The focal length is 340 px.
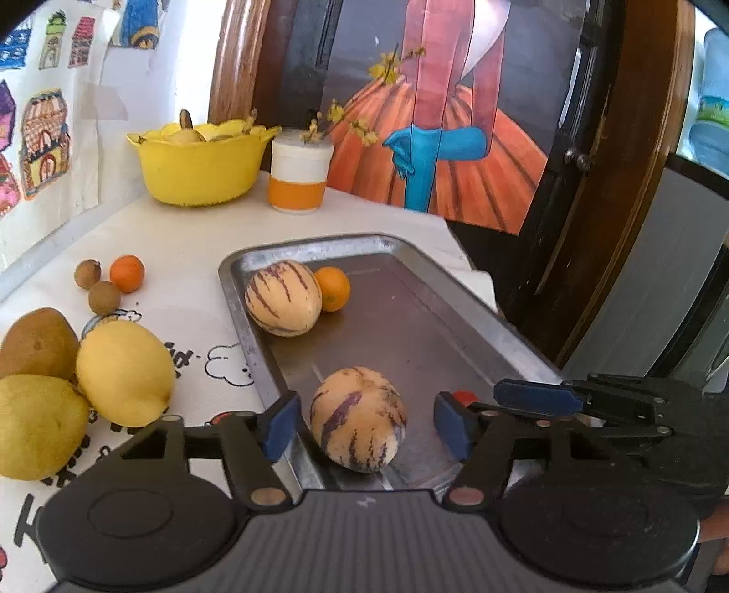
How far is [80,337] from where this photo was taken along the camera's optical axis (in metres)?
0.183

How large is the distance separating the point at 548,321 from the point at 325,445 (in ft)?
3.072

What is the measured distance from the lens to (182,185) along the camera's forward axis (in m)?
0.347

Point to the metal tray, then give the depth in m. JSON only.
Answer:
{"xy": [455, 314], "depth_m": 0.292}

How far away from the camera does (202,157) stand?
0.325 metres

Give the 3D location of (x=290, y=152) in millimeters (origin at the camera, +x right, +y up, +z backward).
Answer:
(-95, 203, -376)

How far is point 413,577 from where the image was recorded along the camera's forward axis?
0.039 metres

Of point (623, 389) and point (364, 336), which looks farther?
point (364, 336)

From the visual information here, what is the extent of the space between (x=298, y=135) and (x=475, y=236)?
0.627 metres

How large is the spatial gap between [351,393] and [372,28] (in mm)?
760

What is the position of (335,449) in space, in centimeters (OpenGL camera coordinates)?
(-1.5, -6.1, -14.8)

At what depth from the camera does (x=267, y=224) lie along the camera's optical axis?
386mm

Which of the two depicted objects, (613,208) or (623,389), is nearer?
(623,389)

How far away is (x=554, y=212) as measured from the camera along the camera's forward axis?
829 mm

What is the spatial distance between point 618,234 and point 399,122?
1.916ft

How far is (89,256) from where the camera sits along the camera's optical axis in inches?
10.27

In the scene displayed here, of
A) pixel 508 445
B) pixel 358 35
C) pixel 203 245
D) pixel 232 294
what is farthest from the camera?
pixel 358 35

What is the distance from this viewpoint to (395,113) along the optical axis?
2.173 feet

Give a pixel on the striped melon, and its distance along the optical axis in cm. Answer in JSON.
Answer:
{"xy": [358, 419], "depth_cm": 14.5}
